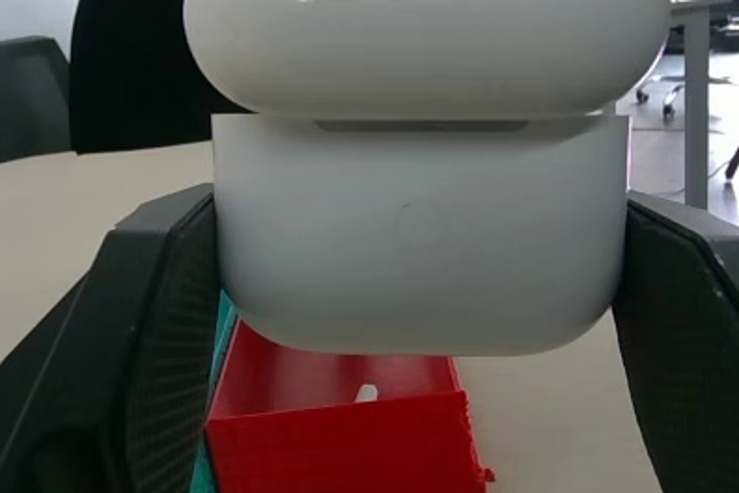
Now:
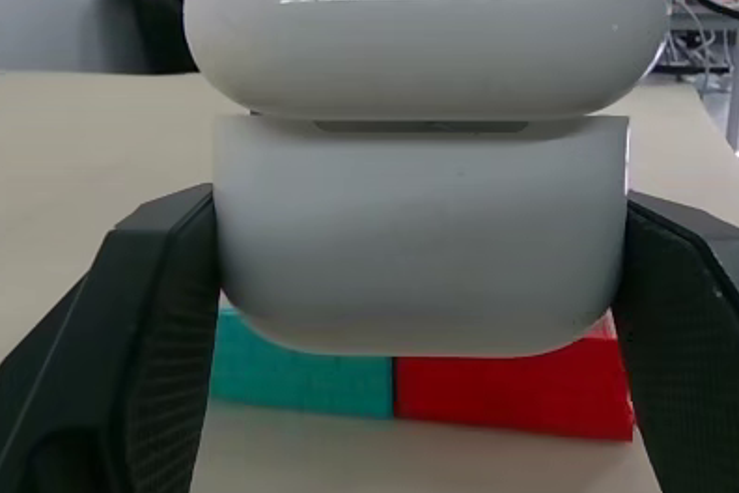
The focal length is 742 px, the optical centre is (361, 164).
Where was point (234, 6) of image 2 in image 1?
moved
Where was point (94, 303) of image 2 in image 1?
on the gripper
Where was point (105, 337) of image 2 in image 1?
on the gripper
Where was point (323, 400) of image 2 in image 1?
out of view
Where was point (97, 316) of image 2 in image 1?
on the gripper
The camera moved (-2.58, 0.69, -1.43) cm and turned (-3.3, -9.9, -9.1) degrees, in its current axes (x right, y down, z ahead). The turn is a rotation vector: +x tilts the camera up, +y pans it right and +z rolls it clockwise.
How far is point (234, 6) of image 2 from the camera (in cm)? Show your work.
In image 1: it moved, so can't triangulate
Depth by eye ≈ 8.3 cm
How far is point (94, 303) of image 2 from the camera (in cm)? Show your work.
In image 1: it moves with the camera, so can't triangulate
Depth by eye ≈ 7.0 cm
